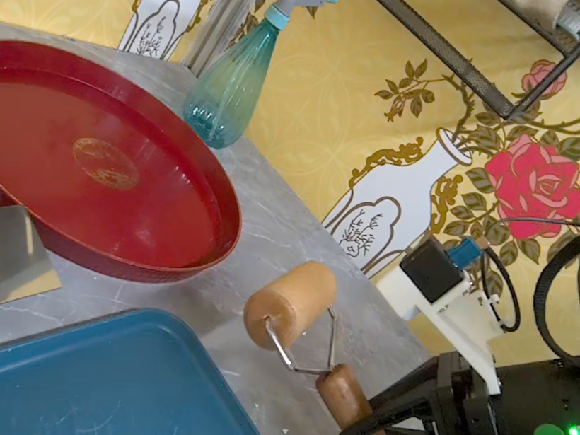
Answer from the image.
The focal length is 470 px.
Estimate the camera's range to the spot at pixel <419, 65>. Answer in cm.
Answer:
~75.0 cm
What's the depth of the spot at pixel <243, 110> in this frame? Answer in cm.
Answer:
~66.2 cm
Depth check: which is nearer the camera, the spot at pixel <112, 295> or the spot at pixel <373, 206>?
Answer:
The spot at pixel <112, 295>
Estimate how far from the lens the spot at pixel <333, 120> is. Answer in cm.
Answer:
~81.2 cm
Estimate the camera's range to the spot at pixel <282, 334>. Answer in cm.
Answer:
~34.6 cm
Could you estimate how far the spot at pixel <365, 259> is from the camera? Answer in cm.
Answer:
~81.0 cm
